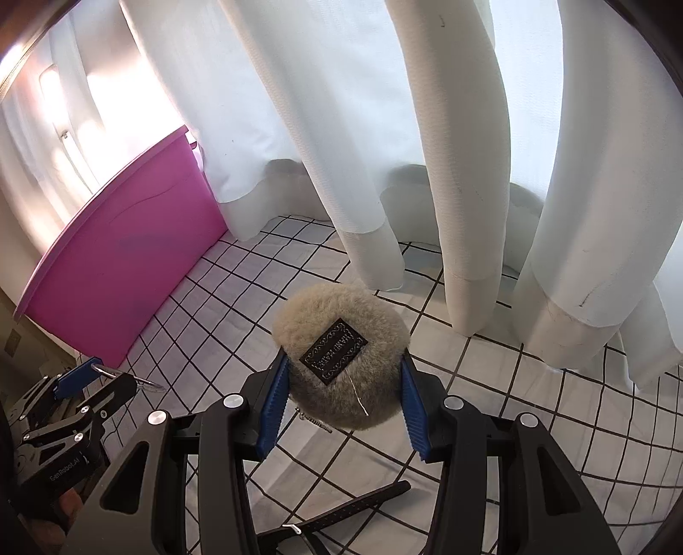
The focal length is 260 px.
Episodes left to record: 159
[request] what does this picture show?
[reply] A black gripper with blue pads is at a fluffy beige pom-pom above a white surface with a black grid pattern.
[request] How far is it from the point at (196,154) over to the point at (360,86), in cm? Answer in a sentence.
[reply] The real-world distance between the point at (196,154) and the point at (360,86) is approximately 24.8 cm.
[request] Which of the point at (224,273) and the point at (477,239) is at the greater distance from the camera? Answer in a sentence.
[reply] Of the two, the point at (224,273) and the point at (477,239), the farther is the point at (224,273).
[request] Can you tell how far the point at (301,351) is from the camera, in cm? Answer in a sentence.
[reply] The camera sees the point at (301,351) at a depth of 10.4 cm.
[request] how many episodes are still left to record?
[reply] 159 episodes
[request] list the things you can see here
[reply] A fluffy beige ball with a dark label, a pink tub, white curtains, a black strap, a grid-patterned surface and black grippers with blue pads.
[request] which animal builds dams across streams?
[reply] Beavers build dams across streams.
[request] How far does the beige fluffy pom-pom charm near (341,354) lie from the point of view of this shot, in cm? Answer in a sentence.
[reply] The range from the camera to the beige fluffy pom-pom charm near (341,354) is 10.1 cm.
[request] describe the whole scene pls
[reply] A gripper with blue-padded jaws has a fuzzy beige ball with a dark label between its fingers, over a white cloth-like surface with black grid lines. Long white curtains hang along the back, and a bright pink tub sits on the left. Part of another black gripper shows at the lower left.
